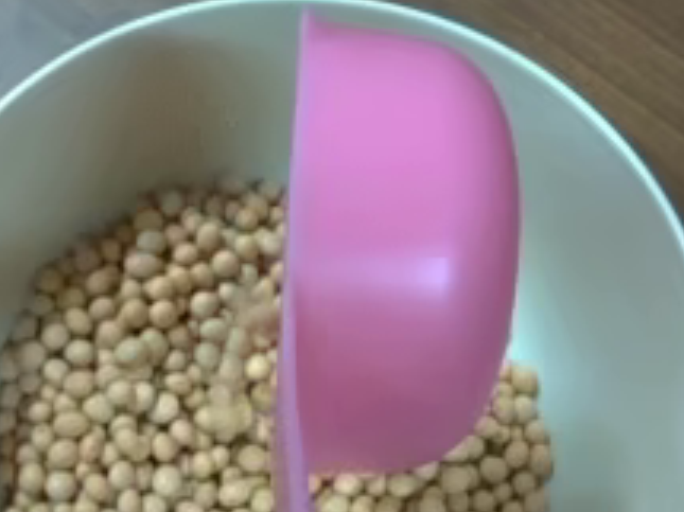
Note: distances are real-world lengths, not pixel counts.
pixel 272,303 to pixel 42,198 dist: 5.9 centimetres
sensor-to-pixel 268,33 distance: 23.9 centimetres
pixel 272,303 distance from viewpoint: 25.2 centimetres
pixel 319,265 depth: 13.0 centimetres
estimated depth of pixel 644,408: 22.0 centimetres
